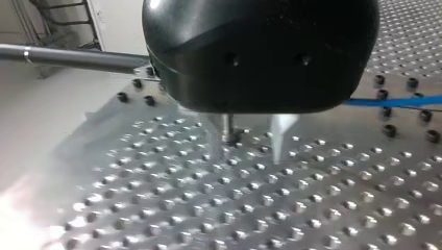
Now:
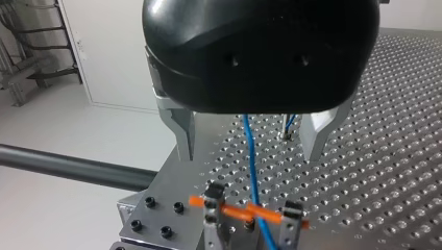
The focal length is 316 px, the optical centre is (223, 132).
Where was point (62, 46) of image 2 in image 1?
[83, 21]
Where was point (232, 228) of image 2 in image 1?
hidden
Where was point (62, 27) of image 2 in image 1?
[82, 3]
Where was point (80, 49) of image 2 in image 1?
[100, 20]
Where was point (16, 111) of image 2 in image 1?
[41, 83]
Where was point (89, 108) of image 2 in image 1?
[108, 80]
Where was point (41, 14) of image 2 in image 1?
out of view
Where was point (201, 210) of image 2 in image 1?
hidden
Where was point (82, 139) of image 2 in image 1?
hidden
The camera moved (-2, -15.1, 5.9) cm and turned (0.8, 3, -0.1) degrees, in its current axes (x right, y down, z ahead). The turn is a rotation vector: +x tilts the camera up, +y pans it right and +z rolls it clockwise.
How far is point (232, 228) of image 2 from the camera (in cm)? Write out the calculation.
In image 1: hidden, so can't triangulate
Depth by eye ≈ 29.1 cm
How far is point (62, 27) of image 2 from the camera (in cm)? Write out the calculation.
In image 1: (82, 3)
Lens distortion: small
Corrected for the turn = (82, 3) rotated by (-0.8, -3, 0.1) degrees = (63, 5)
Shift in y = 5 - 27 = -22 px
Pixels from centre = 5 - 132 = -127 px
Depth = (focal length · move down - pixels from centre · move ahead) / shift = (316 · (-15.1) - (-127) · 5.9) / (-22) = (-4771.6 - (-749.3)) / (-22) = -4022.3 / (-22) = 182.8 cm
